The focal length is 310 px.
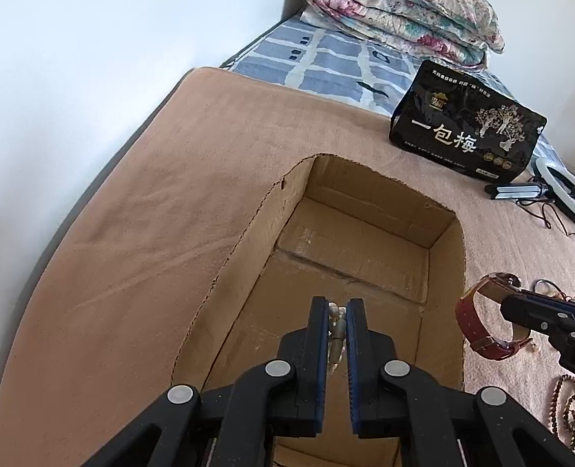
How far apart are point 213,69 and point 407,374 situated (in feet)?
1.750

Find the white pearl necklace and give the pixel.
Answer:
[337, 329]

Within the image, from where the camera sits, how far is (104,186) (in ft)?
0.995

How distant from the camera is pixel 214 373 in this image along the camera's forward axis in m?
0.212

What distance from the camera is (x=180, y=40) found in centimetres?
39.2

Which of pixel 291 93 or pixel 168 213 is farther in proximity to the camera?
pixel 291 93

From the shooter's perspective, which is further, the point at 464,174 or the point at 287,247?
the point at 464,174

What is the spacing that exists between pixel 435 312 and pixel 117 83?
417 mm

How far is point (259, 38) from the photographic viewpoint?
2.485ft

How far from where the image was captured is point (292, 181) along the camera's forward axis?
29.2 cm

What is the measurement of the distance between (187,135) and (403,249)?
300mm

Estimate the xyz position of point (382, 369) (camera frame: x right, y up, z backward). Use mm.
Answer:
(24, -37, -76)

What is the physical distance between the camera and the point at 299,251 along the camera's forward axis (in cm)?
29.4

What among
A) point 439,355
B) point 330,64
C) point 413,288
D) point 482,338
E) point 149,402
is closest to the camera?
point 482,338

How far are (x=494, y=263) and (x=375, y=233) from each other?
17.4 centimetres

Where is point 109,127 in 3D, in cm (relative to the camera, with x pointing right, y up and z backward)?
(-21.8, 12.2, -31.7)

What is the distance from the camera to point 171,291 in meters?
0.250

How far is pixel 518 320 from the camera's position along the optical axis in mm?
161
